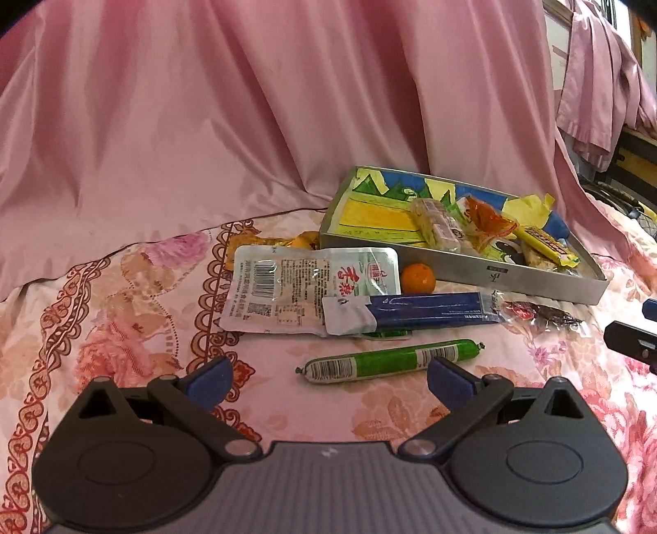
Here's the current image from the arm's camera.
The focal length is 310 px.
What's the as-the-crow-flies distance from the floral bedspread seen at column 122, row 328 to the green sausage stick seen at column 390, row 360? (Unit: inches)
Around 8.6 in
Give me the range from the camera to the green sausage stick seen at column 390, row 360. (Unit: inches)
Around 8.1 in
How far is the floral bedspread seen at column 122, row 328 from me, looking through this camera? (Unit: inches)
Around 8.4 in
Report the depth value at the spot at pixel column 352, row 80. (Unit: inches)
Around 15.5 in
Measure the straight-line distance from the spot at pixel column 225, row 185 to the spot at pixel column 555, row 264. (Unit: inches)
Around 18.1 in
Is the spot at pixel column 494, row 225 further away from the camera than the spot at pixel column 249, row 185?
Nope
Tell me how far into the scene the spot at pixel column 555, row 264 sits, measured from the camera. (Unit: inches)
Around 11.3 in
